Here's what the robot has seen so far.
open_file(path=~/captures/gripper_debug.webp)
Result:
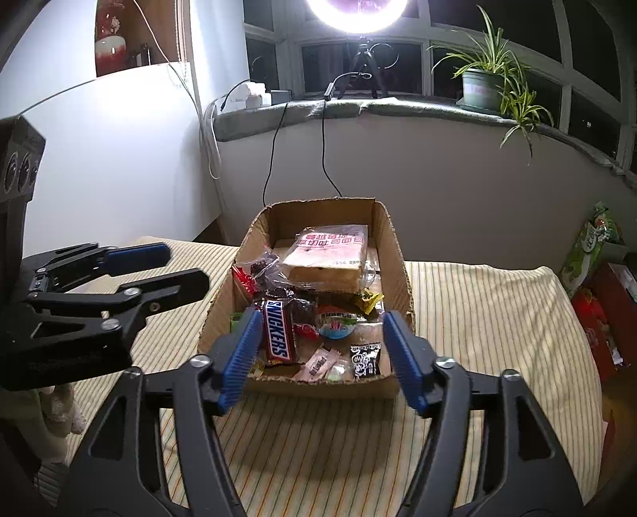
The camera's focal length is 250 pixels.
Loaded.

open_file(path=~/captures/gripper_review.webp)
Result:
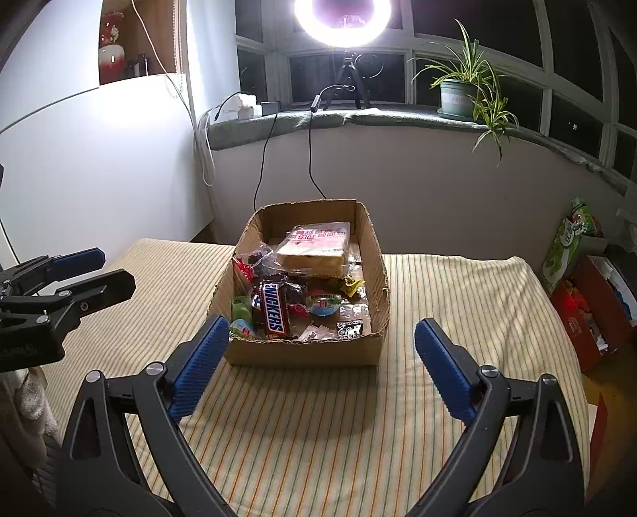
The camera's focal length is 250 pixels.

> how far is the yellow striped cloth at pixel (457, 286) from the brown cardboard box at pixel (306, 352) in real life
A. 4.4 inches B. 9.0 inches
B.
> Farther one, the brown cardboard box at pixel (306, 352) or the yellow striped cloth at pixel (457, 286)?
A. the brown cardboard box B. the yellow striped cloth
B.
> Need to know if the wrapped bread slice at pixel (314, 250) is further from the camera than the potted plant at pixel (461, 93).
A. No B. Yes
A.
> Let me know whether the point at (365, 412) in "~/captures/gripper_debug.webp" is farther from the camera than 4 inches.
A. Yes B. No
A.
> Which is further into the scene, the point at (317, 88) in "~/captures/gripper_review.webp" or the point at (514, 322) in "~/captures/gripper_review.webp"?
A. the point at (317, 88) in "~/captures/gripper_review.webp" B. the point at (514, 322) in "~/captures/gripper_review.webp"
A.
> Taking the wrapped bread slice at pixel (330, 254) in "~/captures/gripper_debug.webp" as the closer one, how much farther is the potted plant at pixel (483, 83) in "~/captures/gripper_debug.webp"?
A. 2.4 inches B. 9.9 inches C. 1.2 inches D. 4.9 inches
D.
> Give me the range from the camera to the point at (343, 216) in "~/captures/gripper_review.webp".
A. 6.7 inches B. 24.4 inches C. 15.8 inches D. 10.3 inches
C.
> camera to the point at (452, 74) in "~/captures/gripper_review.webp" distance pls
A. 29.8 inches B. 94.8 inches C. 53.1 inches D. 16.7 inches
D.
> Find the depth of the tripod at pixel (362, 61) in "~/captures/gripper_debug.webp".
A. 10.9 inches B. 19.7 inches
B.
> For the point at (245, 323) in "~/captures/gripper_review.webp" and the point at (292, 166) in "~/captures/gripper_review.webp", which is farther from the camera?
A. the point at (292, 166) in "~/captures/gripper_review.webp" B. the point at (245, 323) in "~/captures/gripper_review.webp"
A.
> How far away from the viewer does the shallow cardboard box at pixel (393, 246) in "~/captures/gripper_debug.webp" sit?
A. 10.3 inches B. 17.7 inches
A.
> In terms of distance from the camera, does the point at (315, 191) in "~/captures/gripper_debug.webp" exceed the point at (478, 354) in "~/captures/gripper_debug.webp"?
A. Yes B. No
A.
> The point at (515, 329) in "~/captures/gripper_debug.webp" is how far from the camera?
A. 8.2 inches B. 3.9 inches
A.
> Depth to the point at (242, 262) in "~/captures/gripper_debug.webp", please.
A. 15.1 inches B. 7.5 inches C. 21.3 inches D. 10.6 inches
D.
